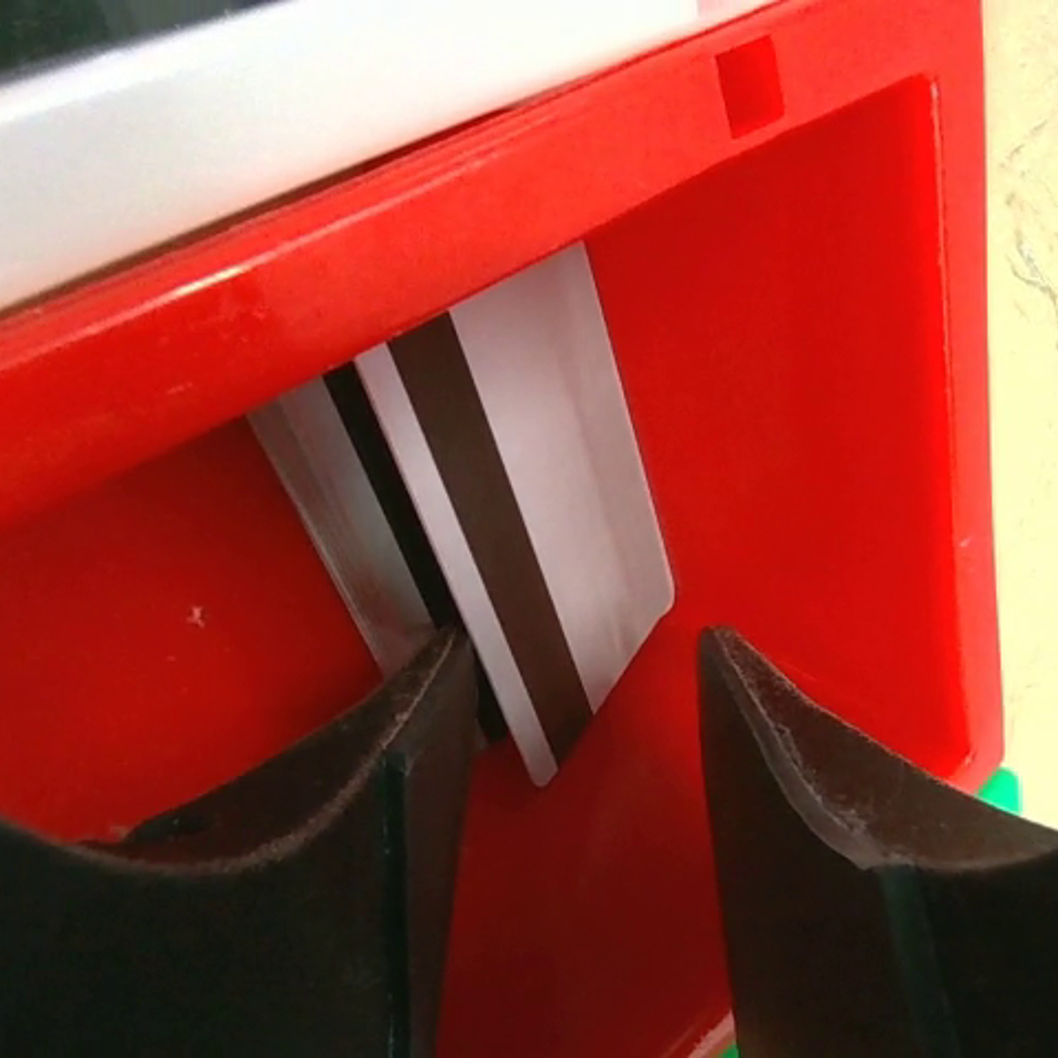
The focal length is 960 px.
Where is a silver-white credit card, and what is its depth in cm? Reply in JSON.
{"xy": [477, 406], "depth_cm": 14.5}
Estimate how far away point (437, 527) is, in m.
0.145
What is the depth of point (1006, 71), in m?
0.231
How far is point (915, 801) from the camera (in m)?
0.079
